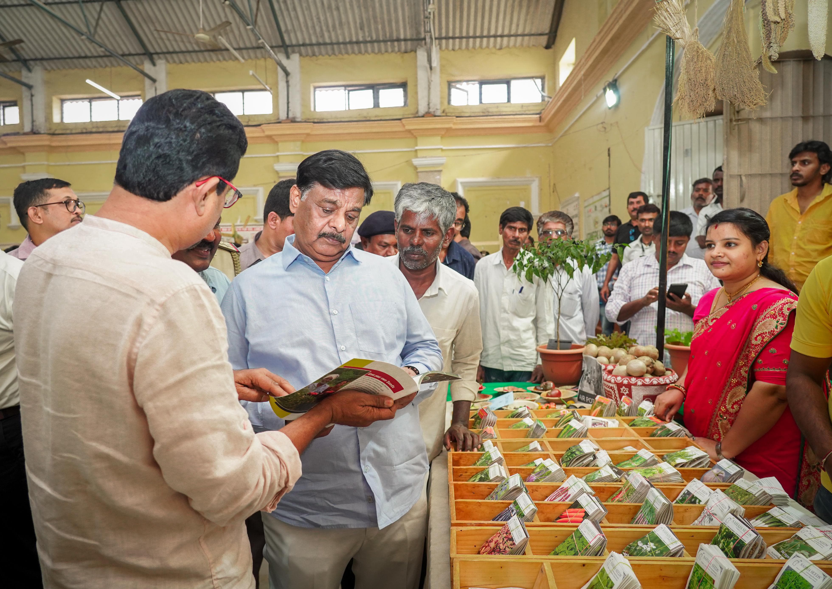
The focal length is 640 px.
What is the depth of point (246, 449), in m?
0.977
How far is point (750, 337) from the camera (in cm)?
170.6
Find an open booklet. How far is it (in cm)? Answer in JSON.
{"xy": [355, 381], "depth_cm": 120.3}
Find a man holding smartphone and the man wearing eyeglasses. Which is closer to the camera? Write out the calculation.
Man holding smartphone: pixel (645, 285), depth ~ 314.3 cm
Man wearing eyeglasses: pixel (45, 211), depth ~ 250.6 cm
Depths: 250.6 < 314.3
Closer to the camera: man wearing eyeglasses
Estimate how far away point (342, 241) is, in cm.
147.7
